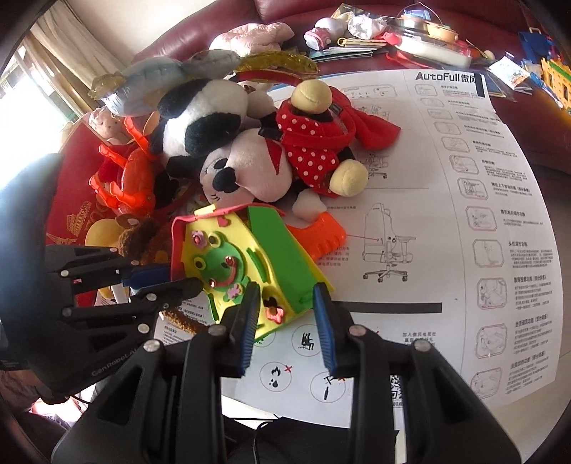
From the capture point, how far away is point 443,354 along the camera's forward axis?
0.415 ft

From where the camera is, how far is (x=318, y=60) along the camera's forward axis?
0.508 meters

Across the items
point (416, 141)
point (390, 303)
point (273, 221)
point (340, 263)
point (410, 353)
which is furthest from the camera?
point (416, 141)

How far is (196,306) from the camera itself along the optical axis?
22.8cm

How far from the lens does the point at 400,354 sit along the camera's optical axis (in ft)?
0.208

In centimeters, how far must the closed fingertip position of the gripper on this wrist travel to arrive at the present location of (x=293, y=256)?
2.4

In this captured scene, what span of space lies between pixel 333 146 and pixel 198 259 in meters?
0.158

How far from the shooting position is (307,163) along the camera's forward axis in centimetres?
19.6

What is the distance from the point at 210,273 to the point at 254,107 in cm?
17.8

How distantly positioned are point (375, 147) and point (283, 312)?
207mm

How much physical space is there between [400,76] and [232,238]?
1.330 feet

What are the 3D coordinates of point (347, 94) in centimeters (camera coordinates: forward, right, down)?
(32.8, 10.8, -25.0)

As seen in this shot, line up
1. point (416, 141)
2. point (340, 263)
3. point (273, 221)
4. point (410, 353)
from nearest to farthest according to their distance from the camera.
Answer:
1. point (410, 353)
2. point (273, 221)
3. point (340, 263)
4. point (416, 141)

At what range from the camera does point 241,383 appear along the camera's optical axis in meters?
0.171

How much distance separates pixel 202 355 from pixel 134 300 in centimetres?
8.2

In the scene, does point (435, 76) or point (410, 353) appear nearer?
point (410, 353)

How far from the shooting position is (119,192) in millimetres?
167

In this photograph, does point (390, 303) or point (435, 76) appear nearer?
point (390, 303)

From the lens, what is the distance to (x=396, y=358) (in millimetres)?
62

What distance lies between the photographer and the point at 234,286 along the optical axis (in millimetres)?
139

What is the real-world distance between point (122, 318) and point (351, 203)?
0.732ft

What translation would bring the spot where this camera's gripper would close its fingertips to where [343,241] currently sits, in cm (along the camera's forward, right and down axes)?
(6.6, 5.0, -2.9)

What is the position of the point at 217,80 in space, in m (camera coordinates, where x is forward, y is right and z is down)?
(0.166, -0.066, -0.147)

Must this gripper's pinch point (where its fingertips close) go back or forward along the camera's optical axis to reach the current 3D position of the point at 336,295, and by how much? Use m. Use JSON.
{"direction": "forward", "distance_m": 0.056}

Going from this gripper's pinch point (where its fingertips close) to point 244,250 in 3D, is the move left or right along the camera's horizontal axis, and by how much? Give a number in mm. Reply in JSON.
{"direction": "left", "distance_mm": 27}

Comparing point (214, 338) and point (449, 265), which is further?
point (449, 265)

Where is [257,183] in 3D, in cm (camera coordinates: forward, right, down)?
(19.8, -2.7, -4.5)
